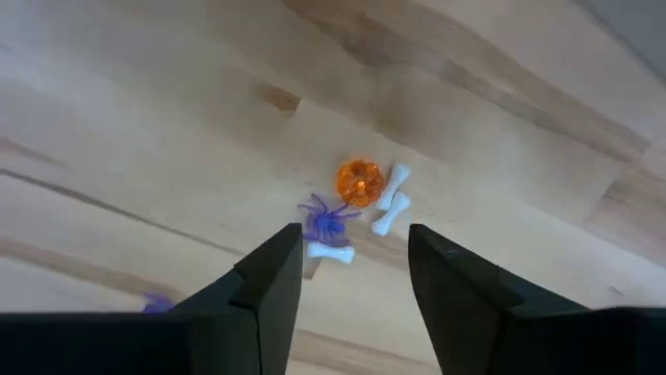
### Would the gripper miss the purple spider at (328,221) by more than 0.012m if it went straight ahead?
Yes

### The spot occupied by the purple spider at (328,221) is where the orange pumpkin at (359,180) needs to end up; what move in the camera's left/right, up/down and forward/back directions gets it there? Measure in m.
Left: 0.016m, down: 0.021m and forward: 0.006m

